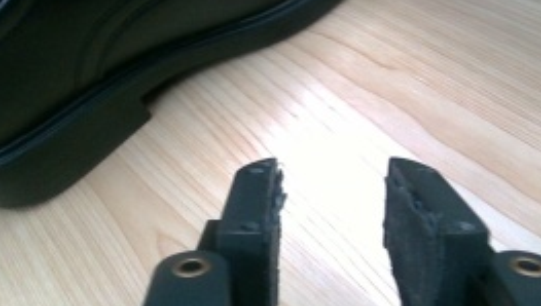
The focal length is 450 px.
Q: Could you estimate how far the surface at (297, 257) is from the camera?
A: 6.8 inches
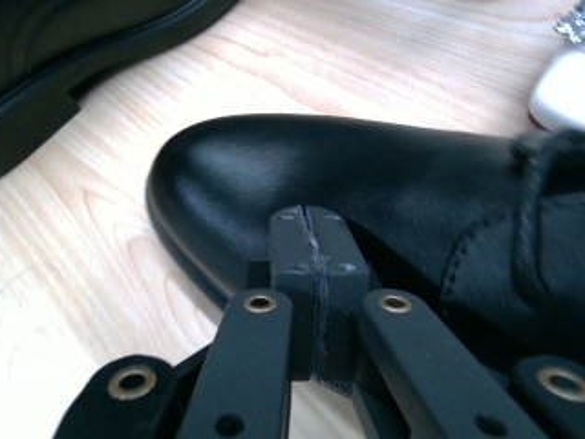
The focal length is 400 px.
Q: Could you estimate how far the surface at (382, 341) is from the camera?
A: 2.5 inches
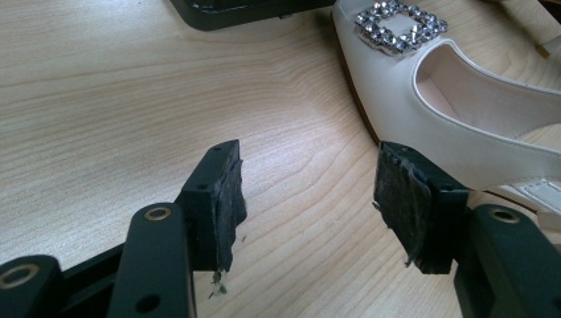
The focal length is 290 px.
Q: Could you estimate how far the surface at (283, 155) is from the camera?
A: 6.1 inches
